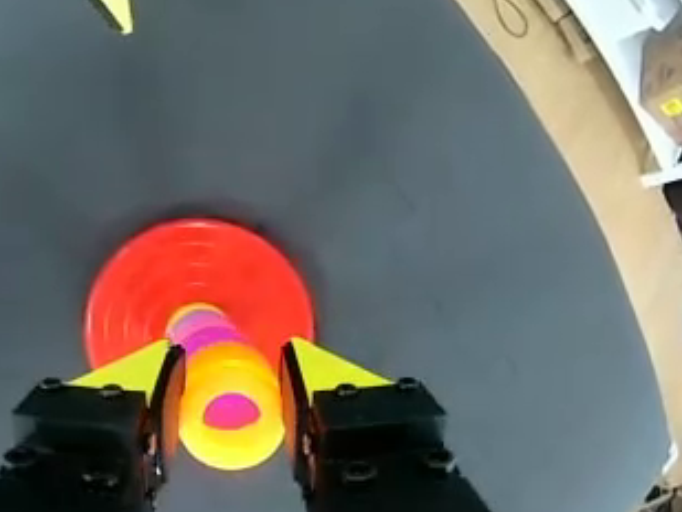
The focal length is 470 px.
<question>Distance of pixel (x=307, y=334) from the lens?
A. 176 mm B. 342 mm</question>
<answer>B. 342 mm</answer>
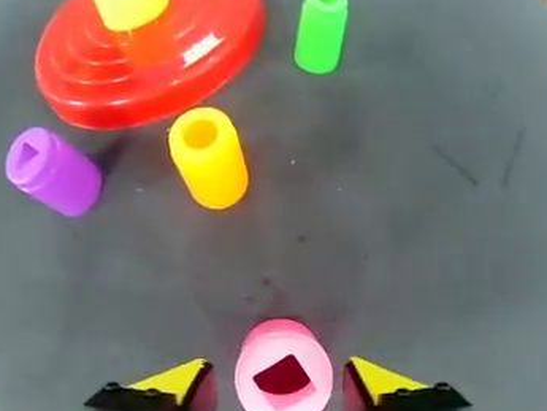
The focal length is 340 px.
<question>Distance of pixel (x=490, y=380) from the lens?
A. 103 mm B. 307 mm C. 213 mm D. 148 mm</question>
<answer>D. 148 mm</answer>
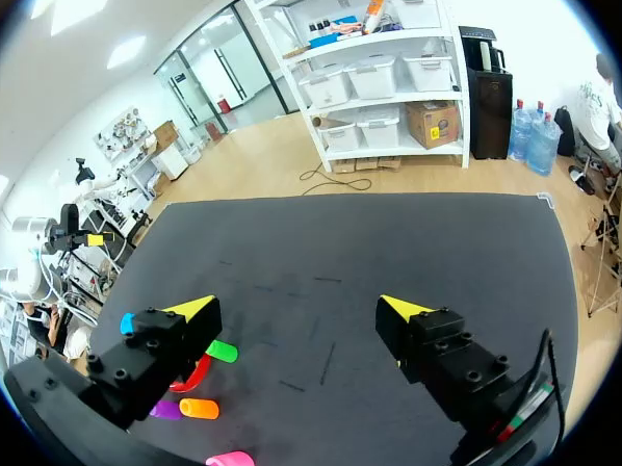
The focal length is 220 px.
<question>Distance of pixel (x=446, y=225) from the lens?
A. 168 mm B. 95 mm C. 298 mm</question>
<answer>C. 298 mm</answer>
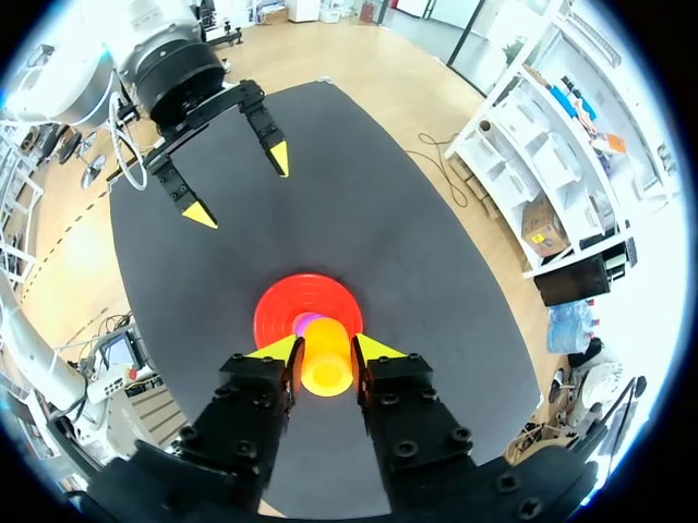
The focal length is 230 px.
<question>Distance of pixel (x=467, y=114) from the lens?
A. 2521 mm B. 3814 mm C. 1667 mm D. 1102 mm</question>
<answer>C. 1667 mm</answer>
